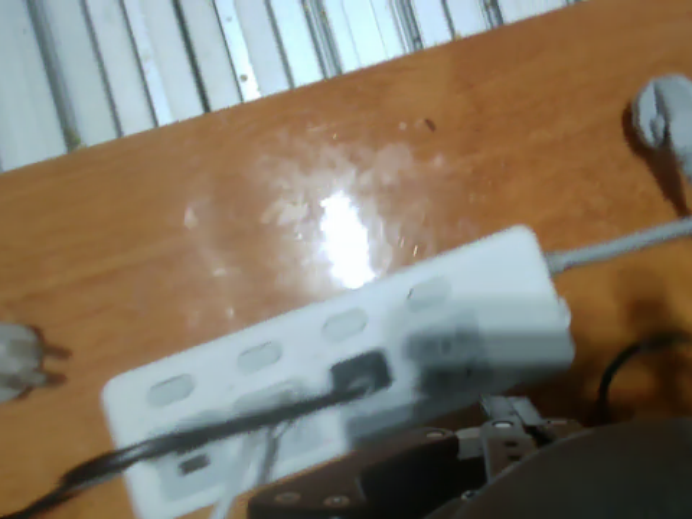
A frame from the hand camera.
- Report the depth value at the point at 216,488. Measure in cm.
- ~30.6 cm
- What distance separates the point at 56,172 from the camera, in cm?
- ~34.8 cm
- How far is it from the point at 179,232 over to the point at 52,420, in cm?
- ~11.3 cm
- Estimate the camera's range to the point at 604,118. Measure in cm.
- ~33.8 cm
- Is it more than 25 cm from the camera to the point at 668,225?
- yes
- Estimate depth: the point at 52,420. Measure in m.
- ~0.341 m
